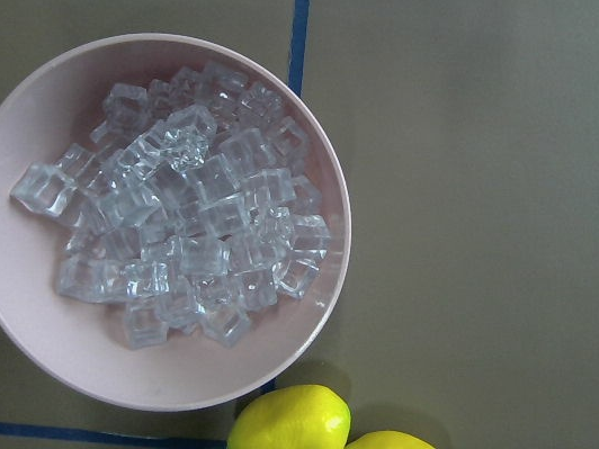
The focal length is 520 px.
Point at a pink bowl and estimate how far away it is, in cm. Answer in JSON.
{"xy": [71, 337], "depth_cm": 30.7}
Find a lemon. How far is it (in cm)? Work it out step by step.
Pixel: (298, 415)
Edge pixels: (239, 416), (349, 416)
Apparent size = 349 - 239 = 110 px
True size ≈ 7.6 cm
Distance from the camera = focal length · true size / apparent size = 520 · 7.6 / 110 = 35.9 cm
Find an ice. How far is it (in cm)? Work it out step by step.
Pixel: (145, 330)
Edge pixels: (124, 327), (161, 320)
Apparent size = √((161 - 124)² + (327 - 320)²) = 38 px
True size ≈ 2.4 cm
Distance from the camera = focal length · true size / apparent size = 520 · 2.4 / 38 = 32.8 cm
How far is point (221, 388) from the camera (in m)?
0.294
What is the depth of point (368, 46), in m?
0.358
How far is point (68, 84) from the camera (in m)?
0.282
